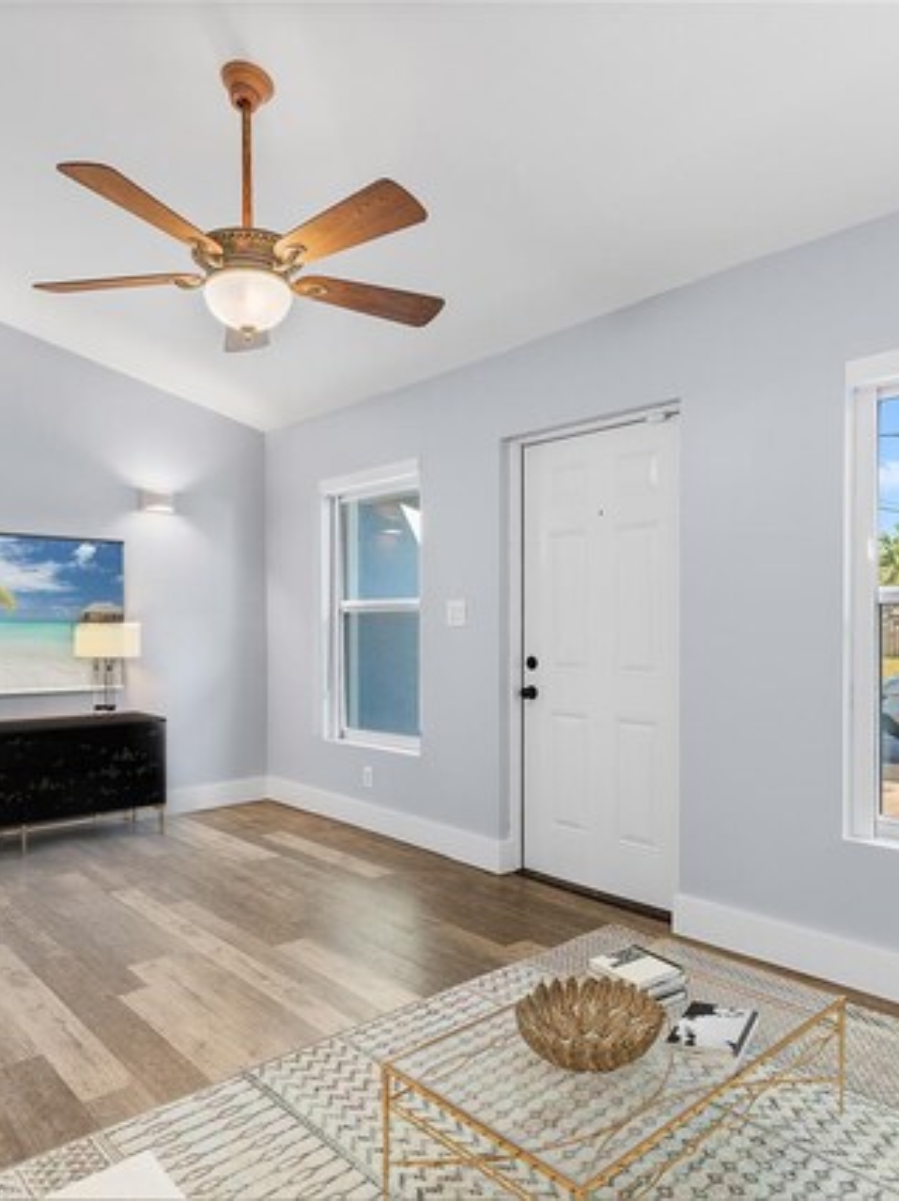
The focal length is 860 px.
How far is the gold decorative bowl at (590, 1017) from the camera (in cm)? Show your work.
Edge pixels: (514, 1021), (666, 1021)
Actual span: about 30.6 cm
Span in pixels = 666 - 514 = 152 px
Distance from the camera = focal length * actual span / span in pixels = 860 * 30.6 / 152 = 173.1 cm
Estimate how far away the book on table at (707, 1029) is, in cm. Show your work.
Edge pixels: (674, 1023), (751, 1036)
Actual span: about 16.4 cm
Span in pixels = sqrt((751 - 674)^2 + (1036 - 1023)^2) = 78 px
Distance from the camera = focal length * actual span / span in pixels = 860 * 16.4 / 78 = 180.8 cm
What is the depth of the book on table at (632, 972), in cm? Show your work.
Edge pixels: (595, 955), (683, 993)
Actual span: about 22.0 cm
Span in pixels = sqrt((683 - 595)^2 + (993 - 955)^2) = 96 px
Distance from the camera = focal length * actual span / span in pixels = 860 * 22.0 / 96 = 197.1 cm
